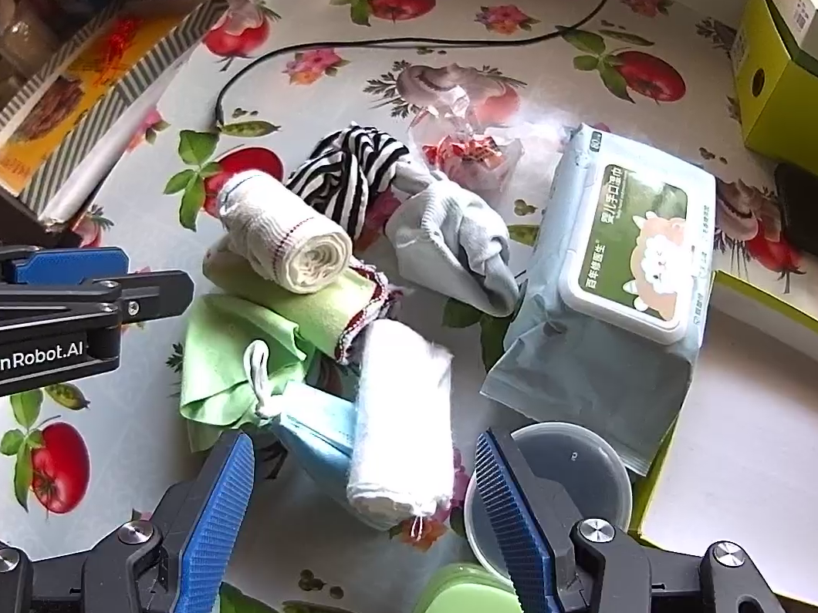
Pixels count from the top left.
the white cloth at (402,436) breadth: 0.044 meters
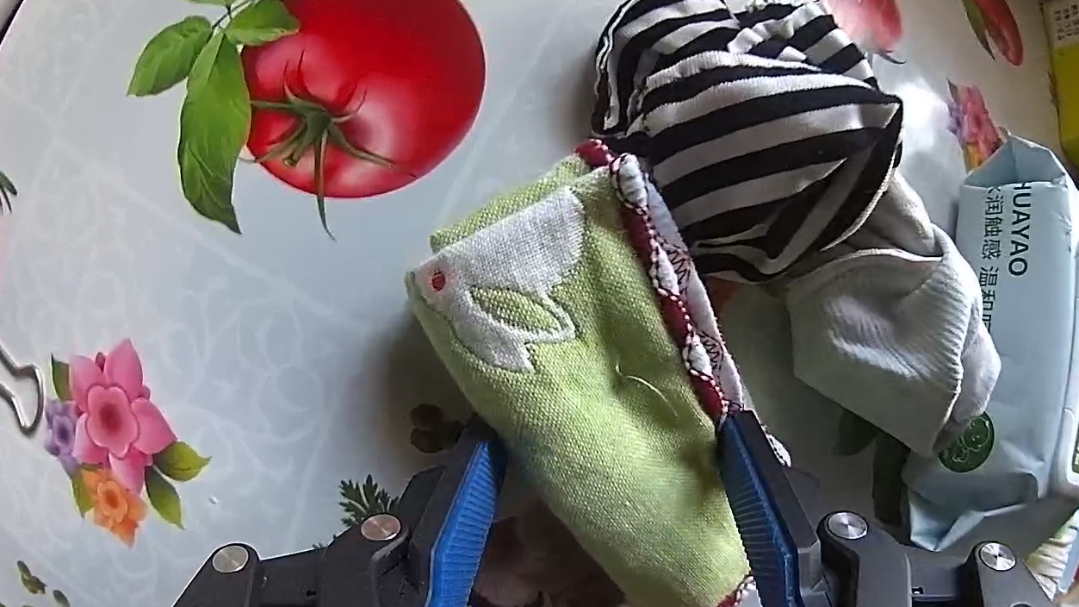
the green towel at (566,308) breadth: 0.049 meters
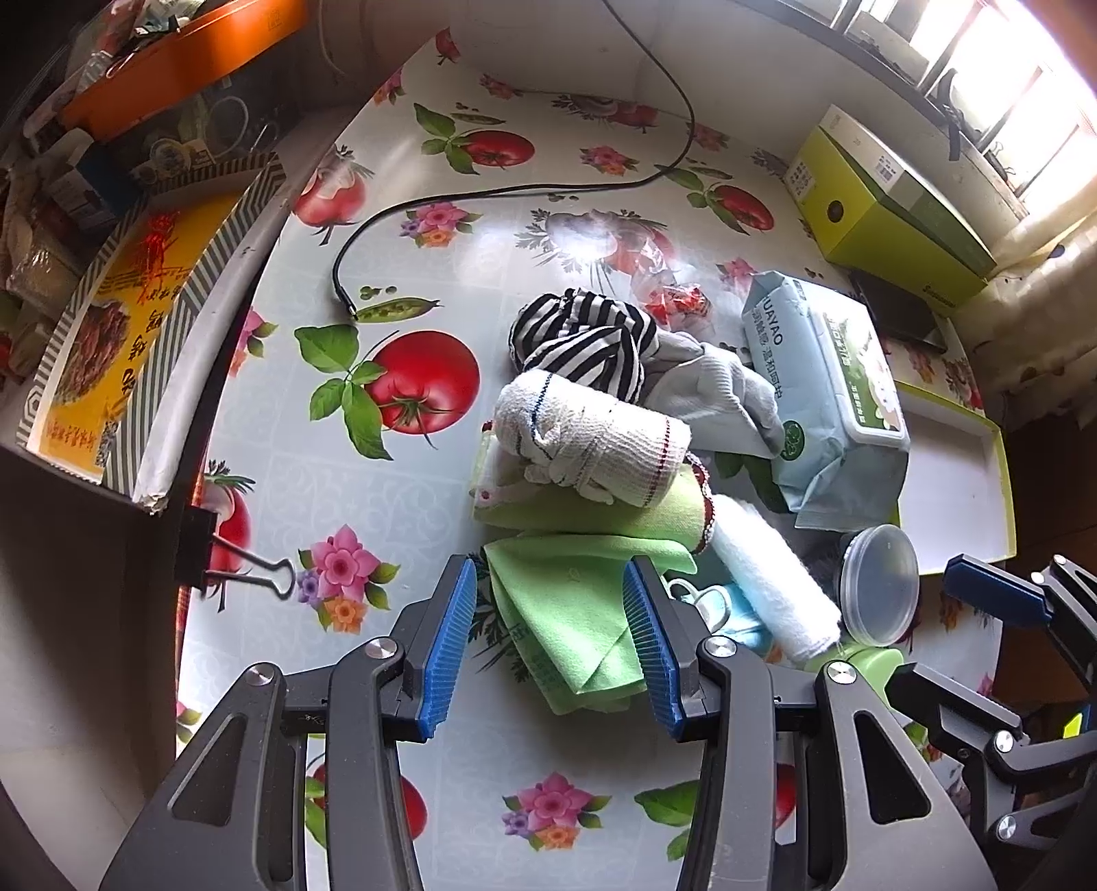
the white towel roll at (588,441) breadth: 0.040 meters
